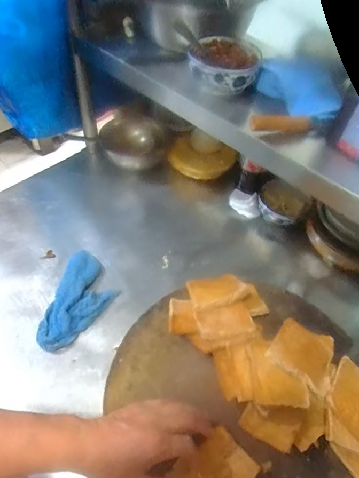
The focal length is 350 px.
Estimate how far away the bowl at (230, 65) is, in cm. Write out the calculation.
Endpoints: (188, 62), (261, 62)
Real size ≈ 12.2 cm
Size in the image = 261 − 188 = 73 px
Depth = focal length × real size ÷ size in the image = 350 × 12.2 ÷ 73 = 58.5 cm
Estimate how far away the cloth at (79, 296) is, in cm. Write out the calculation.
Endpoints: (102, 266), (37, 342)
Real size ≈ 19.3 cm
Size in the image = √((102 − 37)² + (342 − 266)²) = 100 px
Depth = focal length × real size ÷ size in the image = 350 × 19.3 ÷ 100 = 67.5 cm
